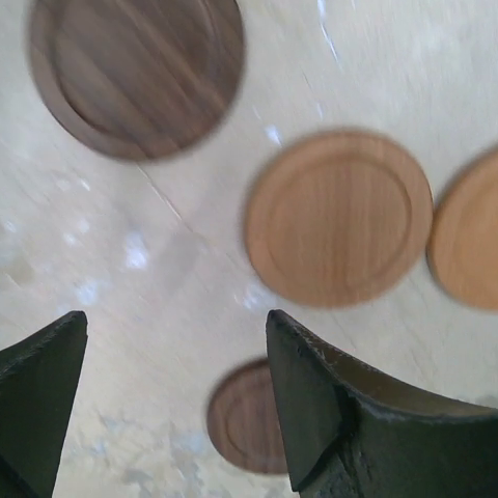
fingertip-to-brown round wooden coaster at [242, 417] distance (cm): 12.2
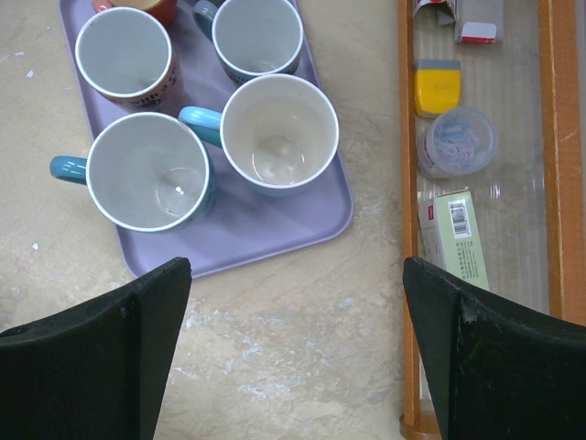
fingertip-to-light blue handled mug at [255, 36] distance (cm): 24.2
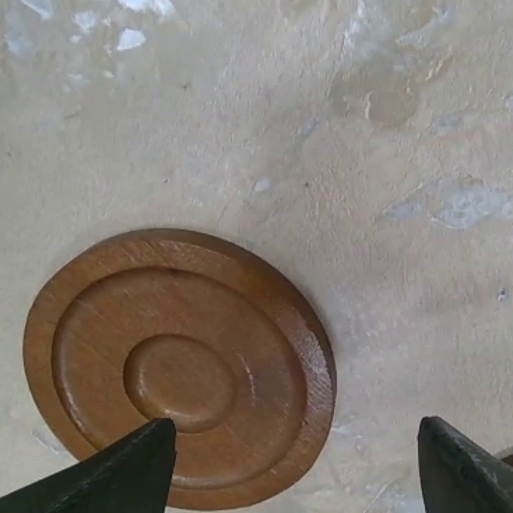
fingertip-to-brown round wooden coaster at [165, 323] distance (cm): 6.2
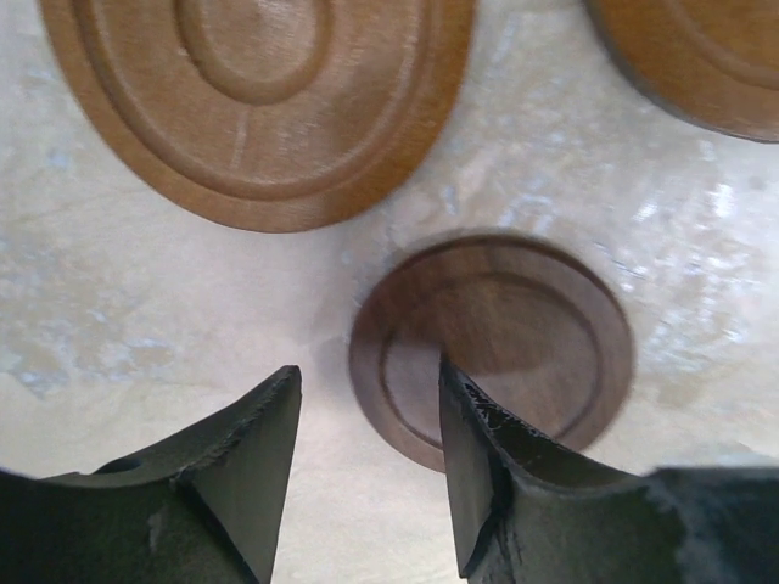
fingertip-to-brown round wooden coaster at [701, 57] distance (cm): 11.9
